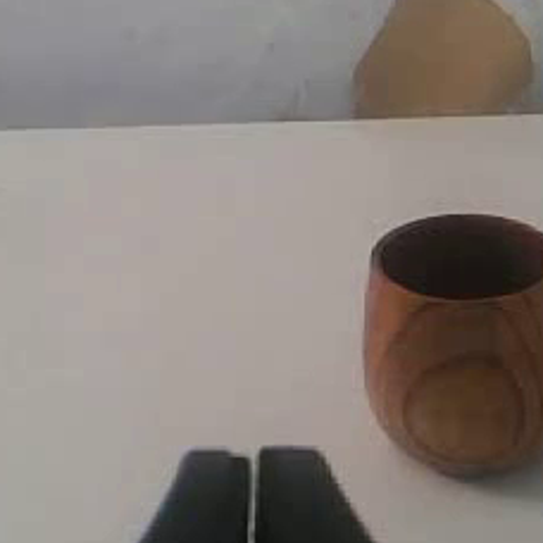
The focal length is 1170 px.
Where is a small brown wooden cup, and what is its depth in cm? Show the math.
Position in the image: (465, 332)
Edges: (467, 215), (467, 475)
Size in the image = 475 − 215 = 260 px
Physical size ≈ 9.6 cm
Depth = focal length × physical size / size in the image = 1170 × 9.6 / 260 = 43.2 cm
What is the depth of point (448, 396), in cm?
40.3
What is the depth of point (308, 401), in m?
0.48
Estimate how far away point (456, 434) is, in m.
0.41
